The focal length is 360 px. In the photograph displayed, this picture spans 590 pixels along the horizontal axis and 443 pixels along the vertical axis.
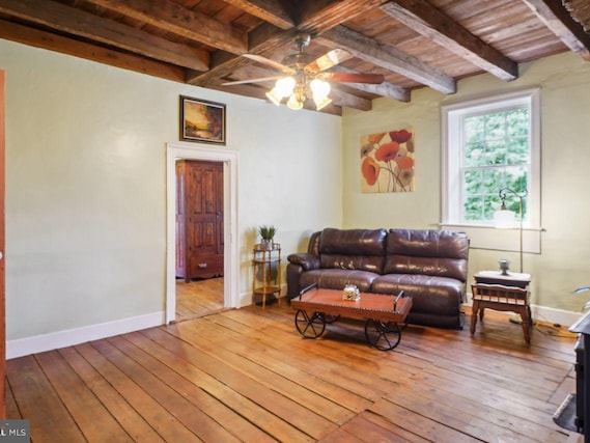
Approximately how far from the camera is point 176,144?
13.0 ft

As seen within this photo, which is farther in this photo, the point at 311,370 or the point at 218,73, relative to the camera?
the point at 218,73

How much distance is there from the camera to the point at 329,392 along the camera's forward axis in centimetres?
246

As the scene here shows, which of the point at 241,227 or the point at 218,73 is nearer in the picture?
the point at 218,73

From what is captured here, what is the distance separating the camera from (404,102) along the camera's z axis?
4977mm

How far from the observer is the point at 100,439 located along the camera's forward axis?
1972 mm

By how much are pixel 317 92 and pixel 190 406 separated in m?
2.34

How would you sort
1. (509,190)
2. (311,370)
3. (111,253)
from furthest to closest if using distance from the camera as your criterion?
(509,190), (111,253), (311,370)

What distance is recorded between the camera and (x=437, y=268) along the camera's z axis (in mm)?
4178

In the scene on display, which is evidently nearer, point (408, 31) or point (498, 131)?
point (408, 31)

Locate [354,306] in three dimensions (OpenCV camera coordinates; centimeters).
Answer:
(52, 75, 320)

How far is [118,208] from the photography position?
11.8ft

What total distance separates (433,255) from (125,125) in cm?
367

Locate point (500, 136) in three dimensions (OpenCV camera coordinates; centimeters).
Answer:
(244, -101, 434)

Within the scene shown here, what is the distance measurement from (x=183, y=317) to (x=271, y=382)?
6.14 ft

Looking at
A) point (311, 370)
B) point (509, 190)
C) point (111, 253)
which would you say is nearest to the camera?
point (311, 370)

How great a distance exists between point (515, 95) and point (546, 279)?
6.70ft

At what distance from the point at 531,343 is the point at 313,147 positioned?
3.54 m

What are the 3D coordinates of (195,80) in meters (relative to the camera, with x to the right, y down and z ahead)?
(-1.09, -1.54, 3.94)

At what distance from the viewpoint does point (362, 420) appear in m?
2.14

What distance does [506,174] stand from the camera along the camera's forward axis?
4.31 meters

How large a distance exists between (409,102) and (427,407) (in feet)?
13.0

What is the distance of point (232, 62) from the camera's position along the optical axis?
11.5 ft
